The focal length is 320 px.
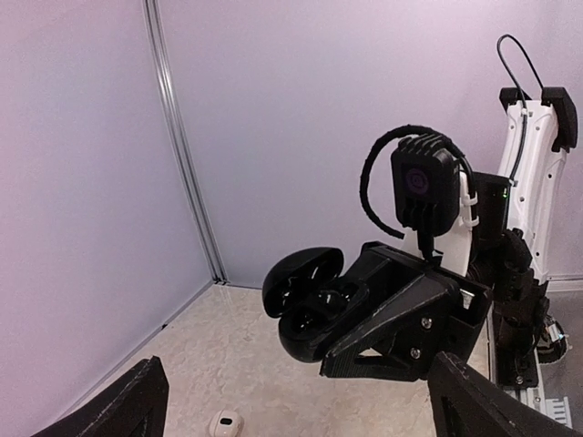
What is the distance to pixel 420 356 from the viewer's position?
167 mm

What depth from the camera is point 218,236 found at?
3.016ft

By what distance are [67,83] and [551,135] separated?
33.55 inches

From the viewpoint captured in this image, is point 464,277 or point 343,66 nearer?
point 464,277

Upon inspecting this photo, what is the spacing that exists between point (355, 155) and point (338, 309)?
22.04 inches

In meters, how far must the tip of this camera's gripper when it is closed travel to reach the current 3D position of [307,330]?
0.043

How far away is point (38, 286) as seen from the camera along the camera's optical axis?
48.1cm

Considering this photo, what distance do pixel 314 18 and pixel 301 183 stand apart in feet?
1.219

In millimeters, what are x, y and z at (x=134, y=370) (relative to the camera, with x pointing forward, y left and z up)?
(80, 47, -45)

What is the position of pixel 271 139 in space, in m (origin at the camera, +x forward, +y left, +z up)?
(0.729, 0.048, 0.184)

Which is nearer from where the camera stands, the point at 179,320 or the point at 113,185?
the point at 113,185

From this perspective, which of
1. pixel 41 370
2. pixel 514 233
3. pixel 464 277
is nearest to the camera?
pixel 464 277

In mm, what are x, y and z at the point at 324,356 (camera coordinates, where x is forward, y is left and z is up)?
(140, -15, -64)

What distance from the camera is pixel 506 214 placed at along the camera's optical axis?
8.89 inches

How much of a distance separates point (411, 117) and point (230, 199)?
0.503m

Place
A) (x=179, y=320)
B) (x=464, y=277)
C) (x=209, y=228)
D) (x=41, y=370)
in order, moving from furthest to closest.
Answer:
1. (x=209, y=228)
2. (x=179, y=320)
3. (x=41, y=370)
4. (x=464, y=277)

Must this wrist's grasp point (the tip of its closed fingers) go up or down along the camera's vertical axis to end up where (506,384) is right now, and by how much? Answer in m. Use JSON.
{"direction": "down", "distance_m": 0.197}

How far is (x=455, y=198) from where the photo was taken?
0.527ft

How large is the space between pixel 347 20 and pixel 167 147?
0.551 metres

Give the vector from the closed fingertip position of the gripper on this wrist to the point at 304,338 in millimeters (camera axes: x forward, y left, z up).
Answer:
(40, -4, -1)

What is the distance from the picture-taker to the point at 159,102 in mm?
773

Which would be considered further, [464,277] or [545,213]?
[545,213]

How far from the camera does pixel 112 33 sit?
0.611 m

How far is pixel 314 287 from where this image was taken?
0.495ft

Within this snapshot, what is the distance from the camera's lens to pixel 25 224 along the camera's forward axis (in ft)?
1.524

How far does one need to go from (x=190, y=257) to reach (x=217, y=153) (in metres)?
0.302

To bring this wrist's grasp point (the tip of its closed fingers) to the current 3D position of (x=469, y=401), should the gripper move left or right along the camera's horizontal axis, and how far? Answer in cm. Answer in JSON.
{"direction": "right", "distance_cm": 4.6}
